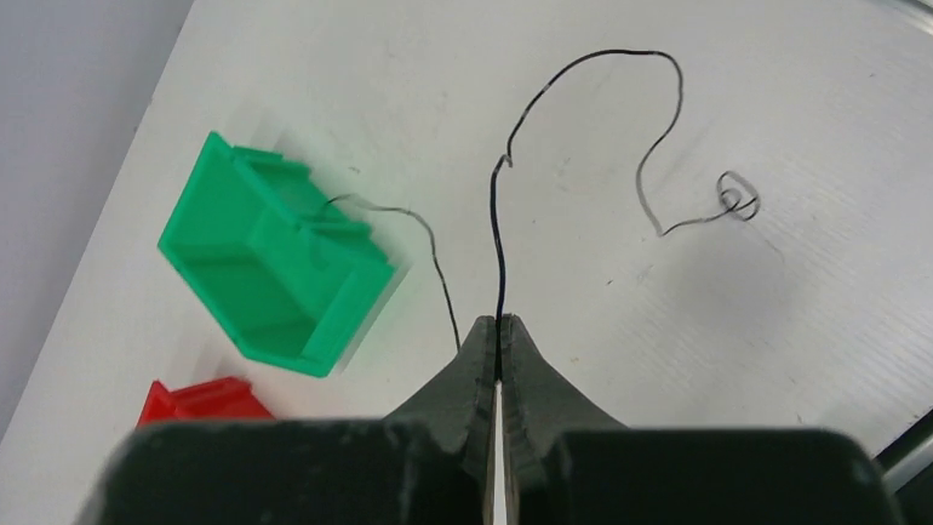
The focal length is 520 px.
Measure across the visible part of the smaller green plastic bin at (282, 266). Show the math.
Physical size: about 18.9 cm
Edges: (189, 177), (354, 336)
Apparent size = sqrt((354 - 189)^2 + (336 - 177)^2) = 229 px
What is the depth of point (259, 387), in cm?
51.2
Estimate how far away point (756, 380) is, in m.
0.327
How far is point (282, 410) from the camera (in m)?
0.499
